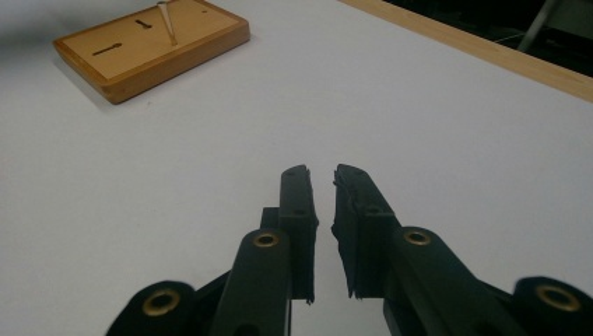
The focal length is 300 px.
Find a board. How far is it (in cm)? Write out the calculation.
Location: (153, 42)
Endpoints: (79, 74), (238, 16)
Apparent span = √((238 − 79)² + (74 − 16)²) = 169 px
Real span ≈ 17.0 cm
Distance from the camera = focal length × real span / apparent span = 300 × 17.0 / 169 = 30.2 cm
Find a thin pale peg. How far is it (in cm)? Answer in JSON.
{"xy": [167, 20], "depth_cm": 28.3}
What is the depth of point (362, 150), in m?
0.242
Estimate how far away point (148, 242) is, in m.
0.188
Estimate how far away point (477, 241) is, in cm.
19.4
